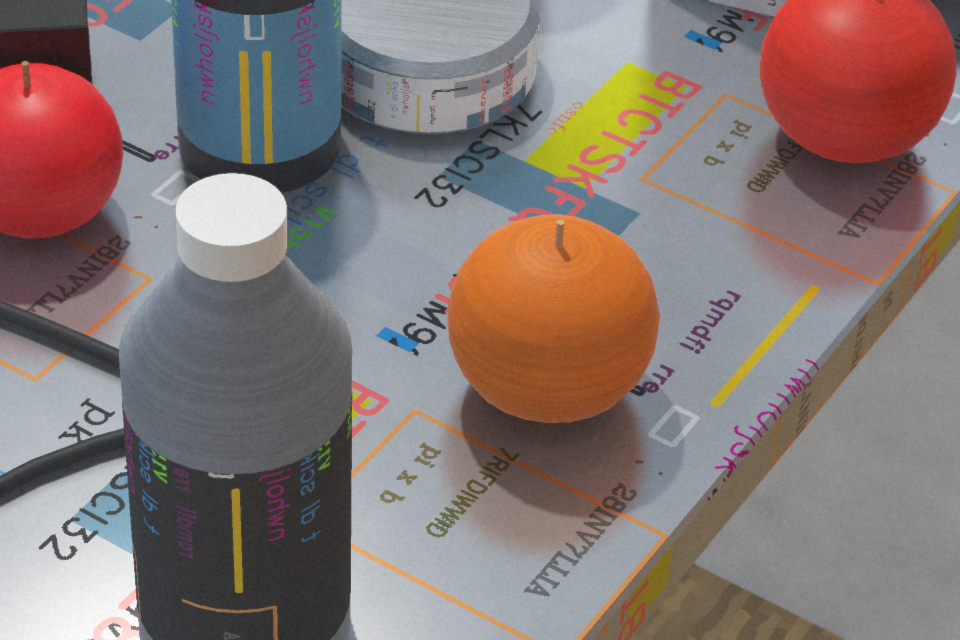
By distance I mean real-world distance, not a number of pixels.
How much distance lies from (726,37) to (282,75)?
20.6cm

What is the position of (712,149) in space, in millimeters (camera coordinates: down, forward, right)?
(-65, 1043, 88)

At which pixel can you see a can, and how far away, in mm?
(436,62), 1019 mm

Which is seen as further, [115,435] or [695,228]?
[695,228]

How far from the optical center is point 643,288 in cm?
90.5

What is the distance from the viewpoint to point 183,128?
1.012 meters

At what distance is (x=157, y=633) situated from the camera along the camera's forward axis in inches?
32.73

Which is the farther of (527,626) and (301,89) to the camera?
(301,89)

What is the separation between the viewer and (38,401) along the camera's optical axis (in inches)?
36.65

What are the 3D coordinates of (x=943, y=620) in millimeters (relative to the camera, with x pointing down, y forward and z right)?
(205, 1872, 316)

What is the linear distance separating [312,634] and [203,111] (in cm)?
24.3

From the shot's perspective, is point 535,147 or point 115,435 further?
point 535,147

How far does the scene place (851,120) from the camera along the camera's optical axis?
1.000 metres

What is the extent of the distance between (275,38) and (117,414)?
0.476 feet

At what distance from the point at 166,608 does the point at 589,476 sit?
0.542 ft

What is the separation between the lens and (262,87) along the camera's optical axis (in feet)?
3.213

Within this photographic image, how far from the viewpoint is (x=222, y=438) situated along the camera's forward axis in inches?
29.88

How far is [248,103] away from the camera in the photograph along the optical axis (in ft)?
3.228
